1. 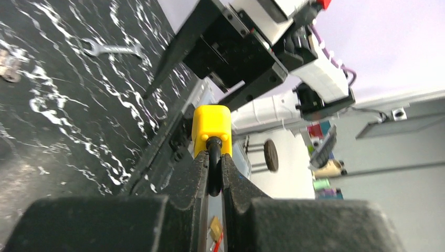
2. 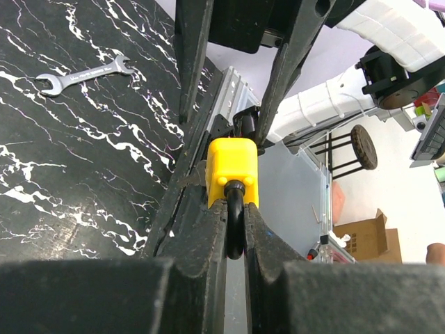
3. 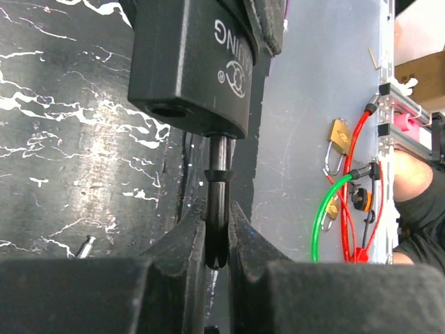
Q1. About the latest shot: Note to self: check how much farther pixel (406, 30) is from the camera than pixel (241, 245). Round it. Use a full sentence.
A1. The depth gap between pixel (241, 245) and the farther pixel (406, 30) is 88 inches.

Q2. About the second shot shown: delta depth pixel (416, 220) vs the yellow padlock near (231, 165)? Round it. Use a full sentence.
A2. The distance from the camera to pixel (416, 220) exceeds that to the yellow padlock near (231, 165) by 83 inches.

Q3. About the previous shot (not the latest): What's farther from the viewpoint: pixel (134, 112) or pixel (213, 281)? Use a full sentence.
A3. Of pixel (134, 112) and pixel (213, 281), the one farther from the camera is pixel (134, 112).

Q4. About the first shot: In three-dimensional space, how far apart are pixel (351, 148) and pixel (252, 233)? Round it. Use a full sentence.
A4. Measured in 3D, the distance from pixel (351, 148) to pixel (252, 233) is 144 inches.

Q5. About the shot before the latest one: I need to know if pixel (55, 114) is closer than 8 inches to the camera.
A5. No

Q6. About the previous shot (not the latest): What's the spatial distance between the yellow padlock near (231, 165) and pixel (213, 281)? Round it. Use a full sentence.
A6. distance from the yellow padlock near (231, 165) to pixel (213, 281) is roughly 4 inches

